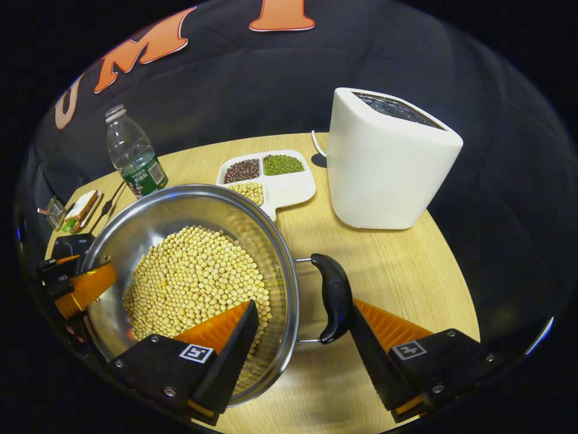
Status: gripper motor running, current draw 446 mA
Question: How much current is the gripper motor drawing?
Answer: The gripper motor is drawing 446 mA.

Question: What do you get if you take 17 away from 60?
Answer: Taking 17 away from 60 leaves 43.

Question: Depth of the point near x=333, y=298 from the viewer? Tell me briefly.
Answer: Close to 11.1 centimetres.

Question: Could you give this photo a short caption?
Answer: A robot gripper reaches toward a metal pot on a wooden table in front of a dark cloth backdrop.

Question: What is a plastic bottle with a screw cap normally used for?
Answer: It is normally used for holding and carrying a drink such as water.

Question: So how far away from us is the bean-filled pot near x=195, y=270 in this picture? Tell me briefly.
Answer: Depth: 18.4 centimetres.

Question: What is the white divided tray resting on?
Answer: The white divided tray is resting on the light wooden tabletop.

